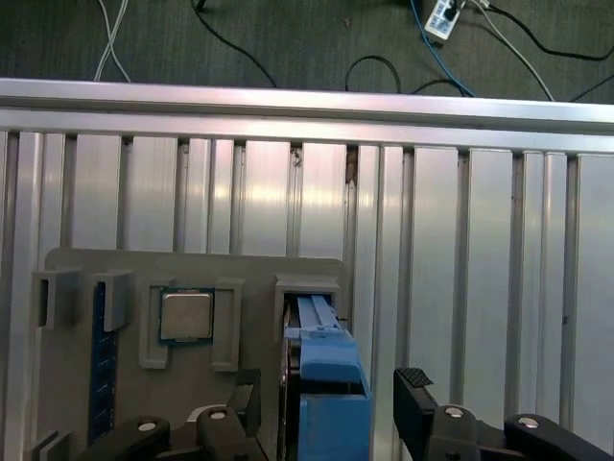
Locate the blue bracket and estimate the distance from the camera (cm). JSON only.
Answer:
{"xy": [332, 424], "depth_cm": 10.8}

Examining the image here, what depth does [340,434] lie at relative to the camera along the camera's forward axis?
0.354 feet

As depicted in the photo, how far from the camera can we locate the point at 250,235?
0.880 ft

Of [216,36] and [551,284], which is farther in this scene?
[216,36]

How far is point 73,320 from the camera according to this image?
9.96 inches

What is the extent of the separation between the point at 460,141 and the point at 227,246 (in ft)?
0.60

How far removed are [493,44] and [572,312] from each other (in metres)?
1.13

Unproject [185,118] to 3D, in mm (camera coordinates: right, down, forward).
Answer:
(-85, -83, 270)

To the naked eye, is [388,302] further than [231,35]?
No

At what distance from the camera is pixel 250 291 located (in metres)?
0.26

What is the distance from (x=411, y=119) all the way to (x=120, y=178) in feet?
0.70

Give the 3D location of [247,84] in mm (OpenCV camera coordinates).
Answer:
(-169, -439, 1112)

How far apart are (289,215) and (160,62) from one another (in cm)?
105.6

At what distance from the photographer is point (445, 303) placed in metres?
0.27

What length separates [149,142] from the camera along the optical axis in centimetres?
26.9

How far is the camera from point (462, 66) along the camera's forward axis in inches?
44.42

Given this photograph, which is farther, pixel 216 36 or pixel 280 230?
pixel 216 36

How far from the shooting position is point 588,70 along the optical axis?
1145 millimetres
